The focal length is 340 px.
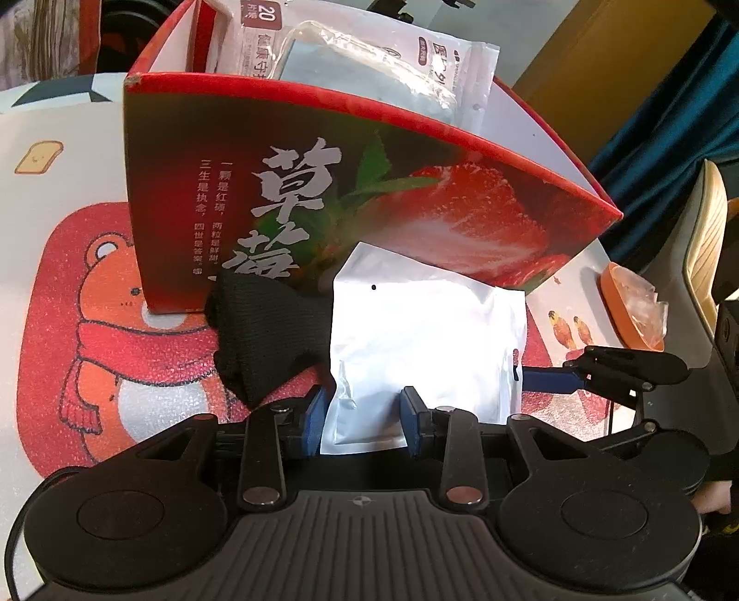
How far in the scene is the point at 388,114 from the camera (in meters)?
0.10

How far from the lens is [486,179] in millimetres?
138

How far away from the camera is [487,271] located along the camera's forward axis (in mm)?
223

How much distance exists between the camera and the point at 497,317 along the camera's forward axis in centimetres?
23.3

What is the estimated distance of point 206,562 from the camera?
40mm

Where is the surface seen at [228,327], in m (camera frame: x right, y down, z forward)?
(-0.060, 0.007, 0.146)

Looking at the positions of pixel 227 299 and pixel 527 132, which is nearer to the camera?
pixel 227 299

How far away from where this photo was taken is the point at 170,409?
143 millimetres

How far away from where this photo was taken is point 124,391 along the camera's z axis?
136mm

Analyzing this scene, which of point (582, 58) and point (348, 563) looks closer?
point (348, 563)

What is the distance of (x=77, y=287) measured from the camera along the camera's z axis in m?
0.15

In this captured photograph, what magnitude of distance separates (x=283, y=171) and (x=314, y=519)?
0.10 metres

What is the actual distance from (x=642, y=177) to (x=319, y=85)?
32.95 inches

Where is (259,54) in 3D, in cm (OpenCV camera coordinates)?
(-6.8, -17.0, 17.4)

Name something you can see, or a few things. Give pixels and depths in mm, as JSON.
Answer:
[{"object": "cartoon table mat", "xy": [93, 324], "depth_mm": 143}, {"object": "red strawberry box", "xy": [324, 185], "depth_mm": 120}, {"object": "face-mask packet", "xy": [370, 60], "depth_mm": 215}, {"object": "white plastic pouch", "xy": [425, 342], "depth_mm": 186}, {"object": "black knit cloth", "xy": [263, 333], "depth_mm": 151}]

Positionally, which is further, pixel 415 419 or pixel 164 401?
pixel 164 401

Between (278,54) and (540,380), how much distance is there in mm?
288

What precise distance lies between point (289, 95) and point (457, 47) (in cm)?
29.3
